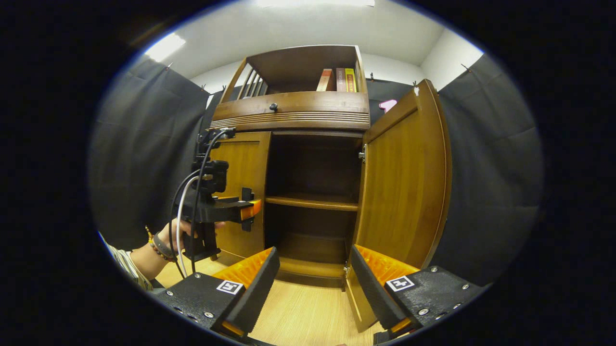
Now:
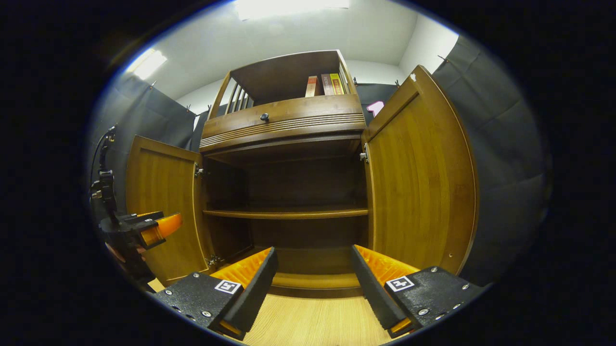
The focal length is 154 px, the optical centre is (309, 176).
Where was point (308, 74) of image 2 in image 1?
[324, 66]
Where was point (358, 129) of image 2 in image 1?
[361, 129]
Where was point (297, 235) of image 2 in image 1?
[291, 220]
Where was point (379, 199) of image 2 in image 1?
[368, 198]
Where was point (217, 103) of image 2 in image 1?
[232, 85]
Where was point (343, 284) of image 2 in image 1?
[327, 273]
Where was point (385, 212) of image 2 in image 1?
[370, 212]
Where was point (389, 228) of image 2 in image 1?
[370, 227]
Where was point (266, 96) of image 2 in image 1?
[281, 82]
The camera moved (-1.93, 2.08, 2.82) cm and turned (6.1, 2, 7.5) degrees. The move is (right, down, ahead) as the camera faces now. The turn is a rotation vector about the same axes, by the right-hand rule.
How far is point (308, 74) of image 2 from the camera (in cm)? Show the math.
In image 1: (324, 66)
Lens distortion: too large to triangulate
Depth ≈ 69.5 cm
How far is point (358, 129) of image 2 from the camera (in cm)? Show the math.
In image 1: (361, 129)
Lens distortion: too large to triangulate
Depth ≈ 40.0 cm
